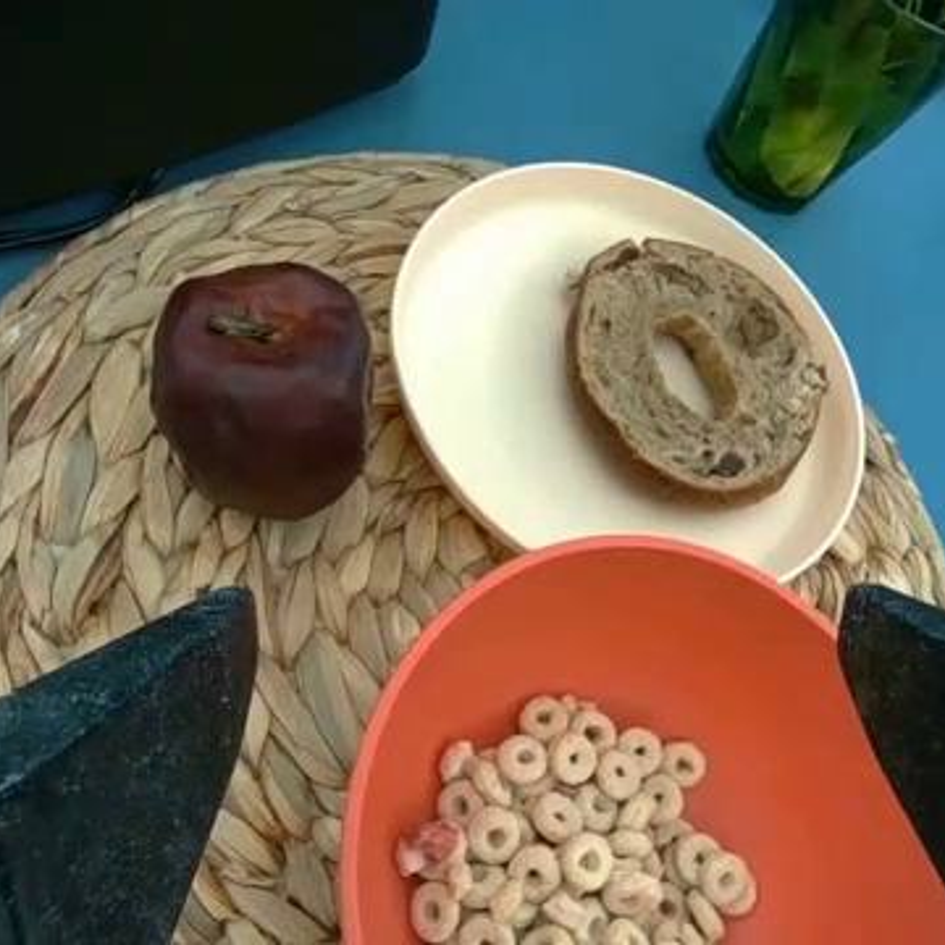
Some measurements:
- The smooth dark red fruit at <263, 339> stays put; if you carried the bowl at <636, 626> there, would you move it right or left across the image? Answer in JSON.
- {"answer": "left"}
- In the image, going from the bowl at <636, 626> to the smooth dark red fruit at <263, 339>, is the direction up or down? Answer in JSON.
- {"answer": "up"}
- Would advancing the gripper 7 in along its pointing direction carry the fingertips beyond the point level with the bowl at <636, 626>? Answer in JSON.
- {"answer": true}
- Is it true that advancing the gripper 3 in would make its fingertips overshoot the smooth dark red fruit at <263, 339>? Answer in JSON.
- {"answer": false}
